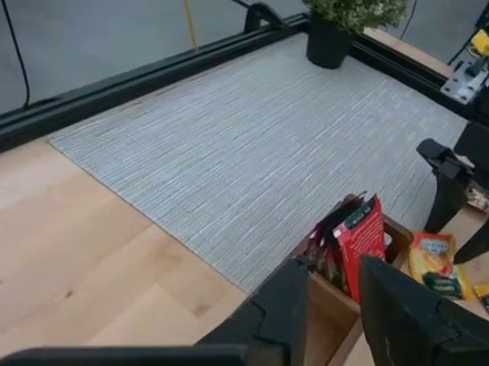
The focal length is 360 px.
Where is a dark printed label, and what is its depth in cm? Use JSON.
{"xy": [447, 283], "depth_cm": 35.7}
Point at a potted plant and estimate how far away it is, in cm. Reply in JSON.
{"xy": [342, 17], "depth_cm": 49.0}
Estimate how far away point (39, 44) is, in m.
1.83
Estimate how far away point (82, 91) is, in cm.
39.6
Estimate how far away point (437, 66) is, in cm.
68.2
